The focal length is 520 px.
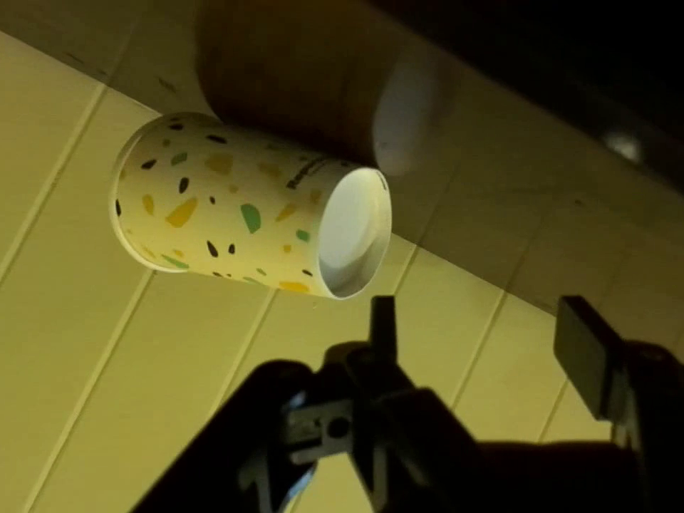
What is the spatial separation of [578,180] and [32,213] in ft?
1.177

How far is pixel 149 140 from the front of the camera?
248 mm

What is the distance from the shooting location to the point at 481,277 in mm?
394

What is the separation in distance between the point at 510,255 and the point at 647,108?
0.174 metres

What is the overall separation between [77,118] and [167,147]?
161 mm

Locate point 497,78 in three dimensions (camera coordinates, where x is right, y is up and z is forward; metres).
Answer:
(0.032, 0.036, 0.104)

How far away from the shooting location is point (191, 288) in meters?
0.387

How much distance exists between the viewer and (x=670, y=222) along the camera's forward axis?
0.427ft

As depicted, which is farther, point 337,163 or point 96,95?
point 96,95

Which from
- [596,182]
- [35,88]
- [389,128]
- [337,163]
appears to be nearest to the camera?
[596,182]

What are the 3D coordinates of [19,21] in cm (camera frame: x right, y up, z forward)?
(-17.2, 12.6, 29.7)

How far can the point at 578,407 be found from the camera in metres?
0.424

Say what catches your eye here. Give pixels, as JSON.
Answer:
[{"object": "white paper cup", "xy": [231, 214]}]

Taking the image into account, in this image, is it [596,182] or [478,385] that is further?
[478,385]

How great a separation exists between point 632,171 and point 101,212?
1.143 feet

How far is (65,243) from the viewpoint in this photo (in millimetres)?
375

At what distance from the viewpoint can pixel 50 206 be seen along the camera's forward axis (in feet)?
1.218

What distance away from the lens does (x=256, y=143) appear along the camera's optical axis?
0.237m
